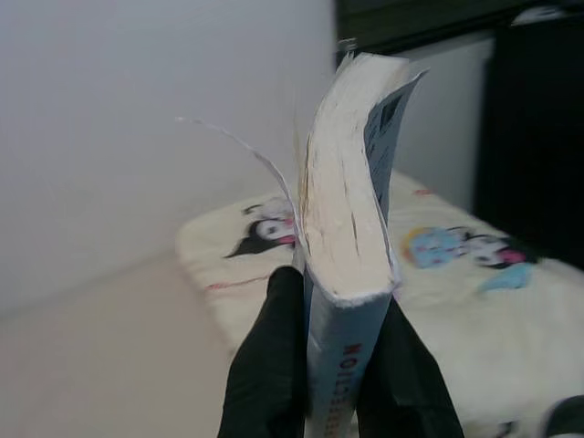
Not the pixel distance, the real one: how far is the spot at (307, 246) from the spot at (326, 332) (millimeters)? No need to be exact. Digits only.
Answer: 15
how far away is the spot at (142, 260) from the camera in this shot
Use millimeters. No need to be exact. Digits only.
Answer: 911
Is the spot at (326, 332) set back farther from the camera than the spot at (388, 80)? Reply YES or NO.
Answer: NO
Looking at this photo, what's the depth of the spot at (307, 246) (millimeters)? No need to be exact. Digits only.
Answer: 65
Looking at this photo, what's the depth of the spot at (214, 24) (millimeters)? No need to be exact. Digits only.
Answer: 805
